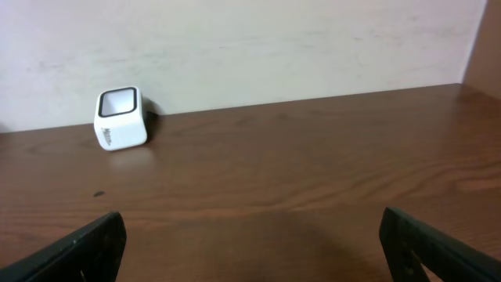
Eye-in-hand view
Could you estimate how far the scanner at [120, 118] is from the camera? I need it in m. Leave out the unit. 0.466
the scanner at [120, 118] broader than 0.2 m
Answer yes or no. No
